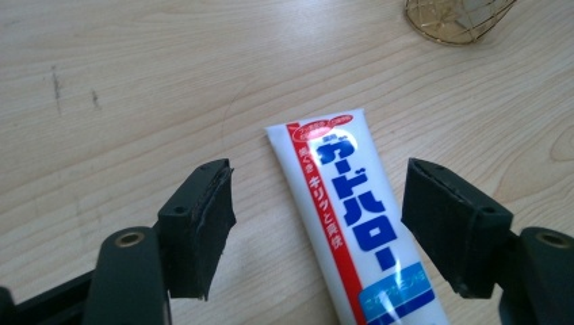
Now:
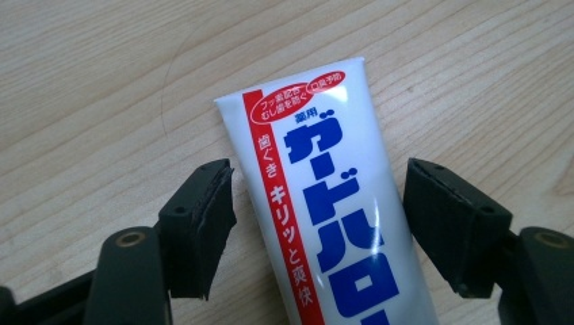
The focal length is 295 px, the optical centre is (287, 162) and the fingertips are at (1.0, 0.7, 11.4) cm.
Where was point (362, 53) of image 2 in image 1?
[361, 107]
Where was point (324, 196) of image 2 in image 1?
[345, 183]
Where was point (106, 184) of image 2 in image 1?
[177, 182]
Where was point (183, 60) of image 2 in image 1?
[238, 103]
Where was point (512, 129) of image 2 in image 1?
[461, 160]
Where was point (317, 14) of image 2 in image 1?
[330, 82]
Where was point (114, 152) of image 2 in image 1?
[185, 160]
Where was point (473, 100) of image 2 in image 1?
[434, 141]
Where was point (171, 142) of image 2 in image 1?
[228, 156]
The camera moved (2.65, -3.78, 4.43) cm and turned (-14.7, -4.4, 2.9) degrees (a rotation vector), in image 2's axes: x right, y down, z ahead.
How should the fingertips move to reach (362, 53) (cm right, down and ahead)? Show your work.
In image 1: (361, 107)
Lens distortion: small
With the camera's turn undone = (361, 107) rotated by (14.7, 4.4, -2.9) degrees = (388, 15)
Shift in y = 15 − 53 = -38 px
Pixels from centre = 15 − 162 = -147 px
Depth = (focal length × move down − pixels from centre × move ahead) ÷ shift = (295 × (-3.78) − (-147) × 4.43) ÷ (-38) = (-1115.1 − (-651.21)) ÷ (-38) = -463.89 ÷ (-38) = 12.2 cm
Right of the camera = (x − centre x) × depth ÷ focal length = (362 − 287) × 12.2 ÷ 295 = 3.1 cm
Down from the camera = (y − centre y) × depth ÷ focal length = (53 − 162) × 12.2 ÷ 295 = -4.5 cm
Offset = (right, down, depth) − fingertips = (3.1, -4.5, 12.2) − (1.0, 0.7, 11.4) = (2.1, -5.2, 0.8) cm
Between the fingers? no
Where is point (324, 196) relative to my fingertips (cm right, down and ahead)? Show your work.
In image 1: (345, 183)
Lens distortion: small
With the camera's turn undone = (345, 183) rotated by (14.7, 4.4, -2.9) degrees = (369, 103)
Shift in y = 103 − 196 = -93 px
Pixels from centre = 103 − 162 = -59 px
Depth = (focal length × move down − pixels from centre × move ahead) ÷ shift = (295 × (-3.78) − (-59) × 4.43) ÷ (-93) = (-1115.1 − (-261.37)) ÷ (-93) = -853.73 ÷ (-93) = 9.2 cm
Right of the camera = (x − centre x) × depth ÷ focal length = (324 − 287) × 9.2 ÷ 295 = 1.2 cm
Down from the camera = (y − centre y) × depth ÷ focal length = (196 − 162) × 9.2 ÷ 295 = 1.1 cm
Offset = (right, down, depth) − fingertips = (1.2, 1.1, 9.2) − (1.0, 0.7, 11.4) = (0.2, 0.4, -2.2) cm
Between the fingers? yes
